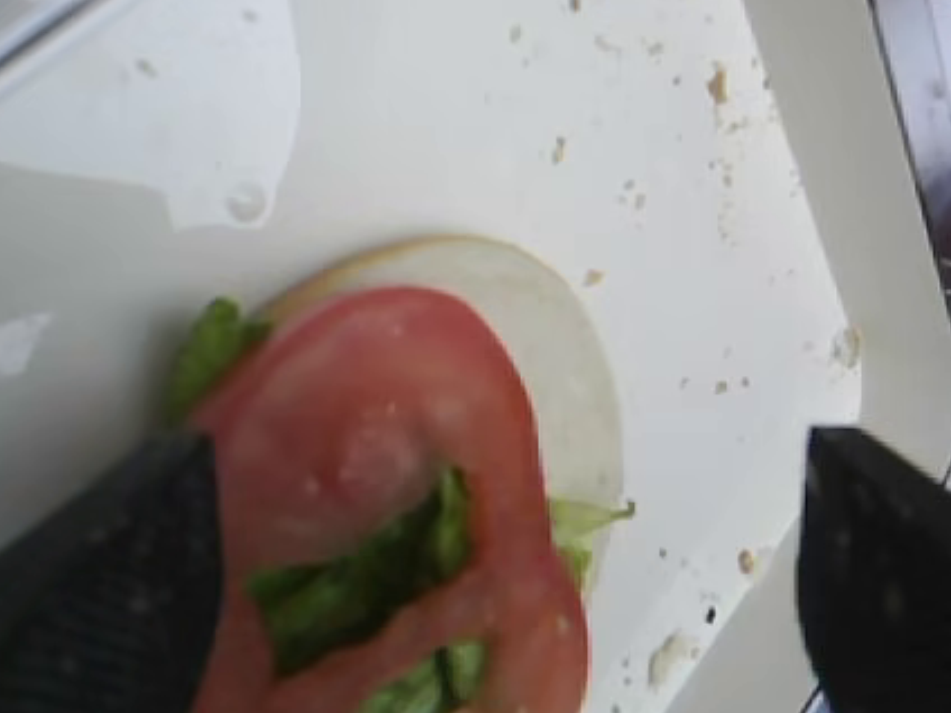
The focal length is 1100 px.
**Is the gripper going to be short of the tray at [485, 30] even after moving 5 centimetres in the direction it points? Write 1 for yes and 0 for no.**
1

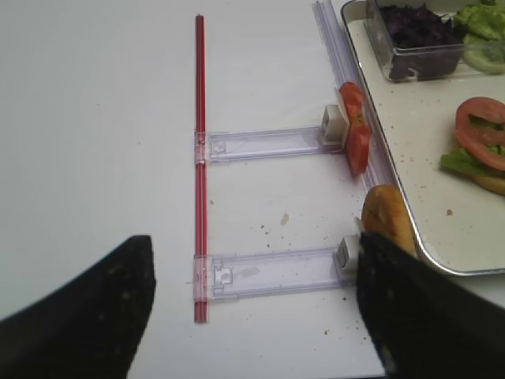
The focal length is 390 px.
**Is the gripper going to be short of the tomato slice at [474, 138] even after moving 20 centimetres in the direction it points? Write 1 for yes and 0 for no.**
1

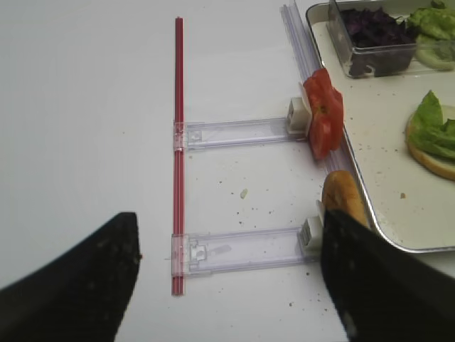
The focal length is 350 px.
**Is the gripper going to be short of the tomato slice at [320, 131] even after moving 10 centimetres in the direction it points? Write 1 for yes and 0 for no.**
1

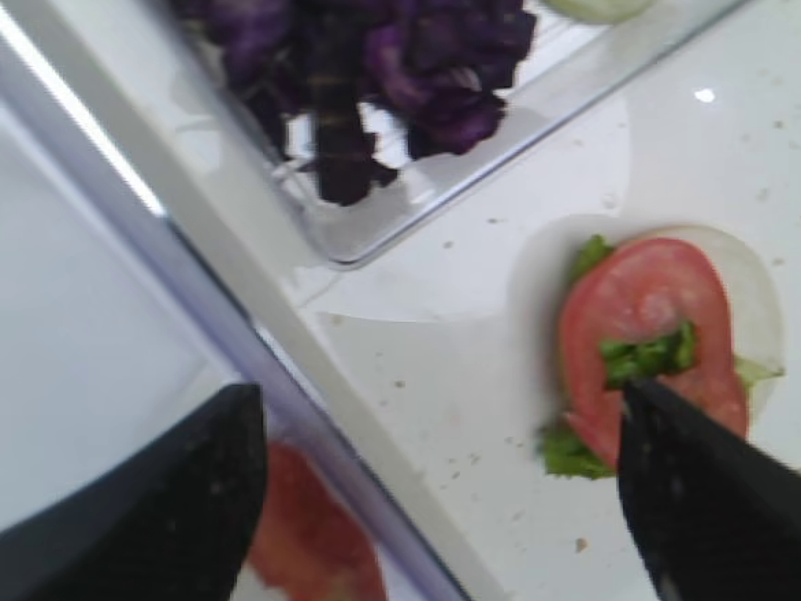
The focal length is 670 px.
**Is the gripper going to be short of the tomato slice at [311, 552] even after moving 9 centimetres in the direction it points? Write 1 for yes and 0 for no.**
0

